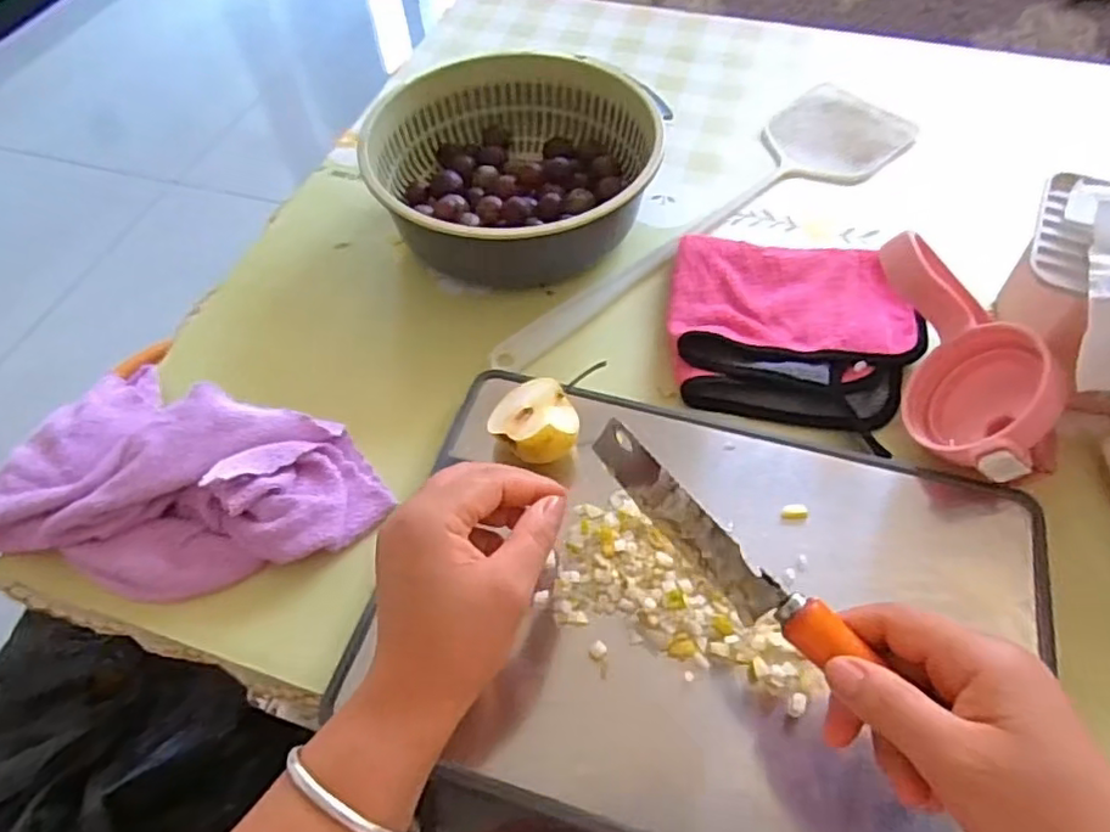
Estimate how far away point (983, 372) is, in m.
0.412
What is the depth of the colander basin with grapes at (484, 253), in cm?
57.9
